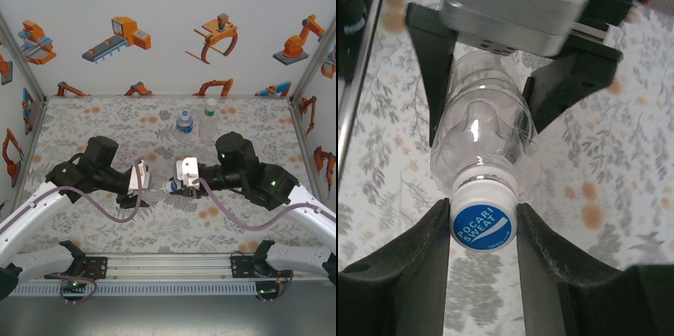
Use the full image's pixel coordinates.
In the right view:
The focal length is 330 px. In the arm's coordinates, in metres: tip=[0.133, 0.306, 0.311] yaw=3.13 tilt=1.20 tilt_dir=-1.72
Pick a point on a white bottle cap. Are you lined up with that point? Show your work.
White bottle cap: pixel (483, 222)
Where the gripper would land, going straight down: (484, 209)
Error right in the image: about -0.003 m
Error up in the image: about -0.007 m
Image right, in the arm's axes = (cos(yaw), sin(yaw)) = (cos(3.13), sin(3.13)) = (-1.000, 0.012)
Image up, in the arm's axes = (-sin(yaw), cos(yaw)) = (-0.012, -1.000)
Move = error right * image right + error up * image up = -0.003 * (-1.000, 0.012) + (-0.007) * (-0.012, -1.000) = (0.003, 0.007) m
Goal = tip + move = (0.133, 0.306) + (0.003, 0.007) = (0.136, 0.313) m
Length of the move = sqrt(0.003^2 + 0.007^2) = 0.008 m
Lined up (within 0.02 m)? 0.008 < 0.02, so yes
